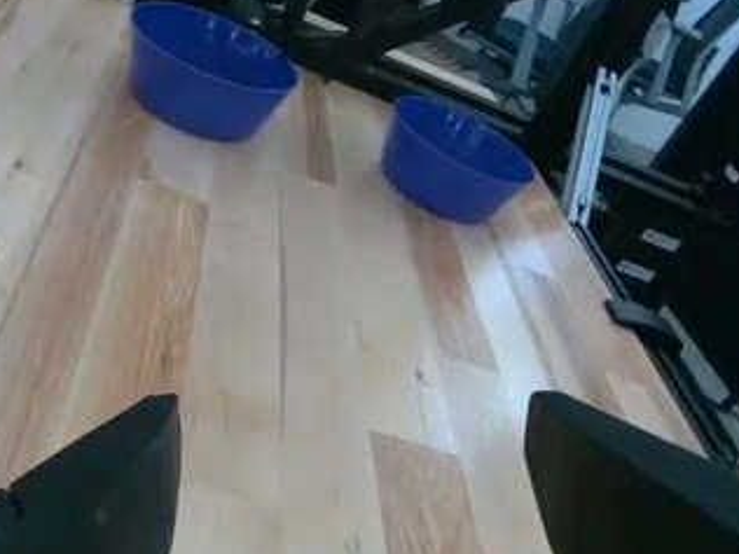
Please determine how far apart point [160, 515] and point [522, 510] are. (in cm) Tell me briefly. Best guess: 28.7 cm.
Say the depth of point [160, 515]. (in cm) Tell me briefly. The depth is 9.0 cm.
Tell me whether point [522, 510] is closer to the camera than point [17, 386]. no
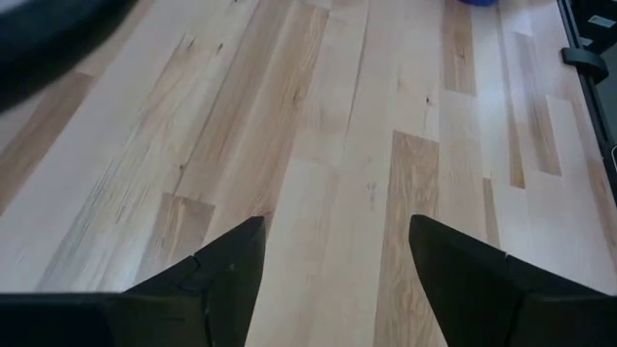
Please determine how far apart point [394, 265] and point [395, 177] are. (in cm) Tell me briefly. Best guess: 7.7 cm.
Say the depth of point [394, 265]. (in cm) Tell me briefly. The depth is 24.0 cm.
Tell me whether point [405, 283] is closer to the camera than point [395, 177]. yes
